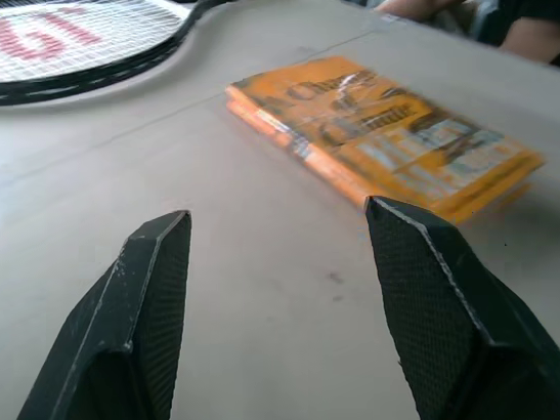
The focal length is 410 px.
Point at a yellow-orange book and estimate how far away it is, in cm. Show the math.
Location: (371, 135)
Edges: (243, 79), (494, 201)
Size in pixels = √((494 − 243)² + (201 − 79)²) = 279 px
Actual size ≈ 21.7 cm
Distance = focal length × actual size ÷ size in pixels = 410 × 21.7 ÷ 279 = 31.9 cm
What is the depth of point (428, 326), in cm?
7.2
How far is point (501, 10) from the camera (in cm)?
88.5
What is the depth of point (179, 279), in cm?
8.8
